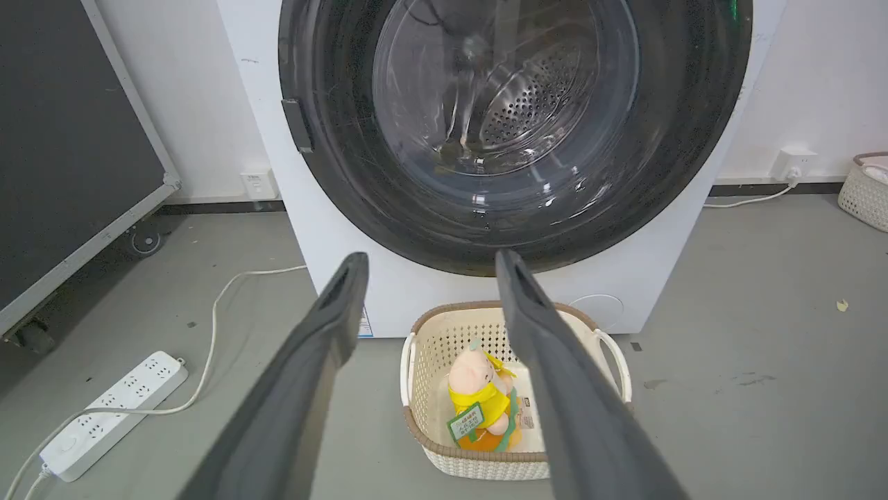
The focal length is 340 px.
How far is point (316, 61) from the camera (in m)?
0.354
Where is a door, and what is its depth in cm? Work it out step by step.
Location: (333, 167)
Edge pixels: (294, 138), (719, 138)
Span in pixels = 719 - 294 = 425 px
Real span: about 47.9 cm
Depth = focal length * real span / span in pixels = 340 * 47.9 / 425 = 38.3 cm
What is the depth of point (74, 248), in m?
0.748
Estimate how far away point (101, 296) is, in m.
0.880
